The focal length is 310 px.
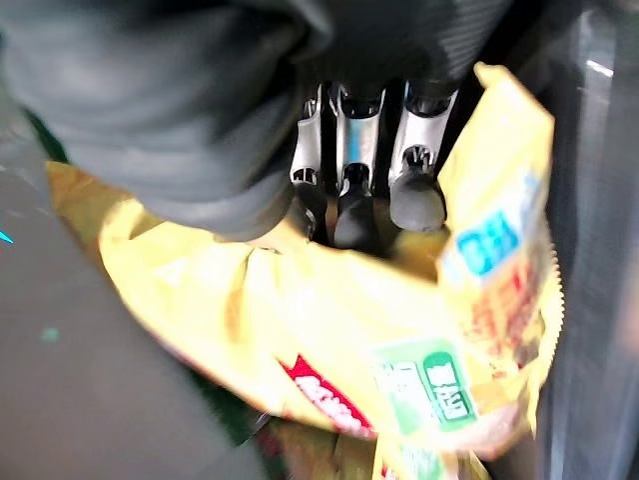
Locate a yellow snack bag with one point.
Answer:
[329,340]

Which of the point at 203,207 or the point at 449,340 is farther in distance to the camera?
the point at 449,340

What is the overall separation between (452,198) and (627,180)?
5.1 centimetres

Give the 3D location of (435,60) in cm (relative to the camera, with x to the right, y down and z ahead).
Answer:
(3.1, -4.6, 7.5)

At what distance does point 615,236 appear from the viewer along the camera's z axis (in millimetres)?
101

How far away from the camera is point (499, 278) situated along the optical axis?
88 mm

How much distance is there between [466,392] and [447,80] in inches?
3.76

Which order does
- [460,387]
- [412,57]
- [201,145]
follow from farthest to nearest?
[460,387] → [412,57] → [201,145]

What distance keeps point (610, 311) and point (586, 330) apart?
0.01 m

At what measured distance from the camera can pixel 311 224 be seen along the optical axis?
0.332 ft

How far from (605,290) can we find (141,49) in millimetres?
151

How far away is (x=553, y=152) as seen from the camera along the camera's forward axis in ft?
0.34

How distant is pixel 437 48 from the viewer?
7.1cm

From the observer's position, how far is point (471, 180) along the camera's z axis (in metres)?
0.09

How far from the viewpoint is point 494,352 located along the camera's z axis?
0.320 ft

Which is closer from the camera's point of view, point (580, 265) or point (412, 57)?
point (412, 57)

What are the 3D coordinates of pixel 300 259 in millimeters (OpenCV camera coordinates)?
(-1, 1, 107)

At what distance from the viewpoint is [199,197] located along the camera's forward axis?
6.5 cm
